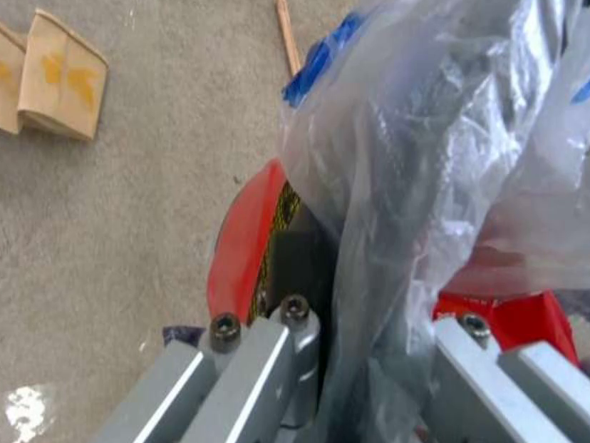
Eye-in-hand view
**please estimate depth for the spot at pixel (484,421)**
~6.9 cm

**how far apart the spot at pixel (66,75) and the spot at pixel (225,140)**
~20.1 cm

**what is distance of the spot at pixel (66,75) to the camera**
~38.1 cm

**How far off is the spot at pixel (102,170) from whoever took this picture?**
~43.5 cm

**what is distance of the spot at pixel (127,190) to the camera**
~44.5 cm

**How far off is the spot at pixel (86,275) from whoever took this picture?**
~41.6 cm

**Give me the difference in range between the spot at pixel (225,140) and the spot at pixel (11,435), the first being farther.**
~13.8 cm

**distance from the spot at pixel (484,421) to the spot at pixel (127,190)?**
~45.8 cm

